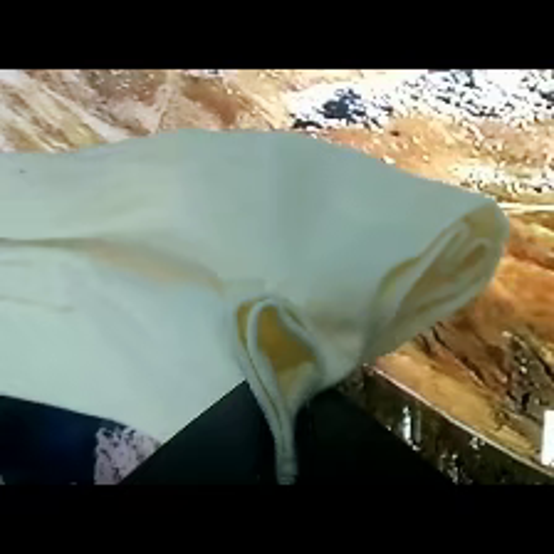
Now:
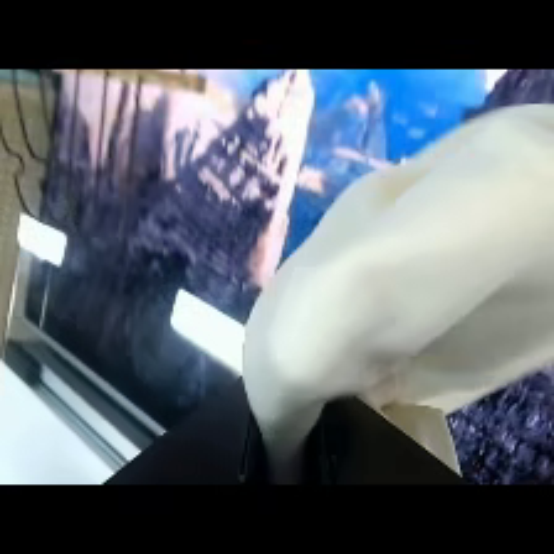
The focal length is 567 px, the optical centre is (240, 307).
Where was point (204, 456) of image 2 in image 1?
on the gripper
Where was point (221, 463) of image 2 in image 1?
on the gripper
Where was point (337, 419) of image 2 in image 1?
on the gripper
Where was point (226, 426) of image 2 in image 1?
on the gripper
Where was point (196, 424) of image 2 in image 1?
on the gripper
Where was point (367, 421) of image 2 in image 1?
on the gripper
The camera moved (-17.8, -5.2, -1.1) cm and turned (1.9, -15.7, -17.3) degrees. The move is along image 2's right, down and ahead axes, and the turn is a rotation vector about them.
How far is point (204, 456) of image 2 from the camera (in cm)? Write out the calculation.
Same point in image 1: it moves with the camera, so can't triangulate
Estimated depth: about 11.5 cm
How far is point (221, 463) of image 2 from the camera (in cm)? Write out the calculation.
Same point in image 1: it moves with the camera, so can't triangulate
Estimated depth: about 11.4 cm
